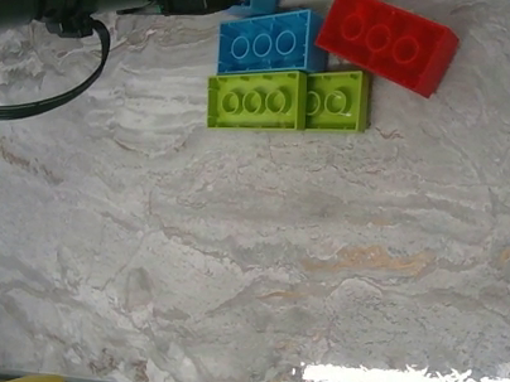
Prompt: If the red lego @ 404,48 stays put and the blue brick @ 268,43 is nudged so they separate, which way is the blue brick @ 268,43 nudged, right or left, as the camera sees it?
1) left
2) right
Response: 1

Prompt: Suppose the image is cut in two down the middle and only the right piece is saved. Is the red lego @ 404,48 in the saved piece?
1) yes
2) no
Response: 1

